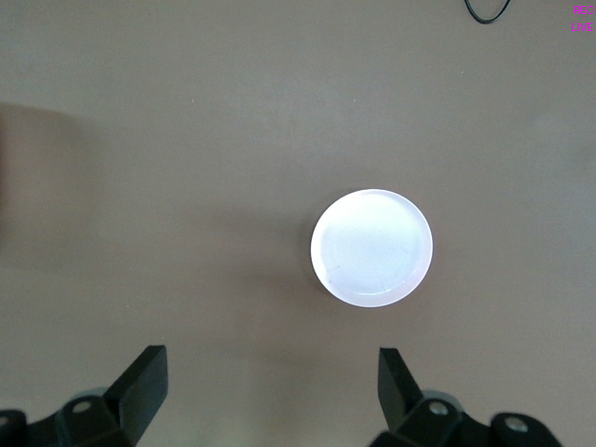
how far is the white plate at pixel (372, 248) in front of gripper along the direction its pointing Approx. 39.9 cm.
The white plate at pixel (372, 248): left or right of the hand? Easy: right.
